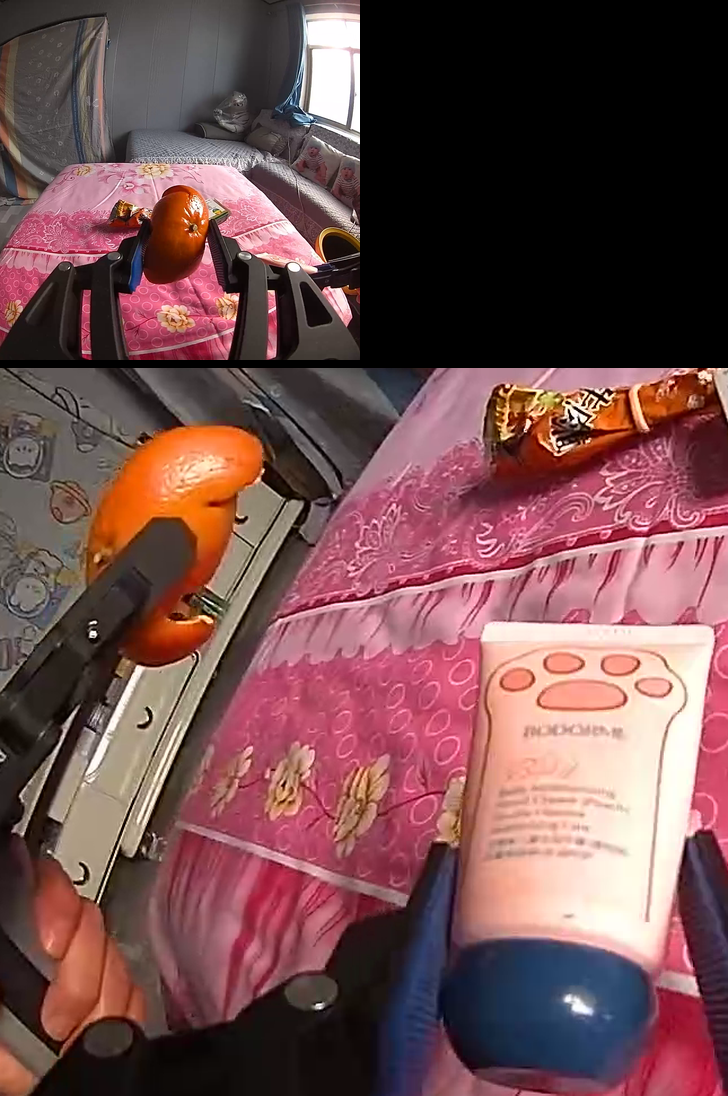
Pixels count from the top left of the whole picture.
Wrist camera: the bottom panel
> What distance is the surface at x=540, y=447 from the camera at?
13.3 inches
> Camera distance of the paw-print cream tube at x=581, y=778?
4.4 inches
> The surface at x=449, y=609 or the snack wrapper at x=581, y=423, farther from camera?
the surface at x=449, y=609
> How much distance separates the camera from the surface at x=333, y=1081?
2.9 inches
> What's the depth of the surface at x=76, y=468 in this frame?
91.2 inches
